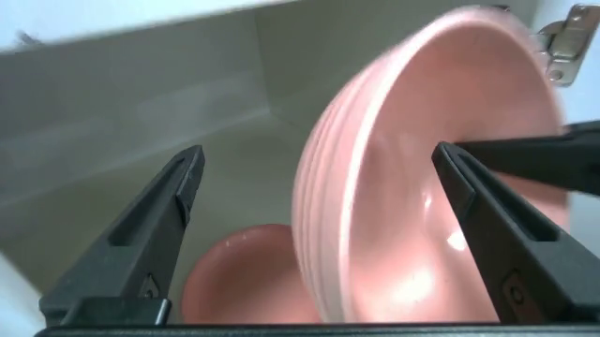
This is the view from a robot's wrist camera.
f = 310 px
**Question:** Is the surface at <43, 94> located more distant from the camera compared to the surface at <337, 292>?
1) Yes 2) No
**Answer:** 1

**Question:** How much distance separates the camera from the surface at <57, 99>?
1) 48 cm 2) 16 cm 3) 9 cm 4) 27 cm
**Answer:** 1

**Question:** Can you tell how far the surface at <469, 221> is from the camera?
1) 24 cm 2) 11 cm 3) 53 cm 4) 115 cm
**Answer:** 2

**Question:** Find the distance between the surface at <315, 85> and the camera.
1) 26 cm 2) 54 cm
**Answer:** 2

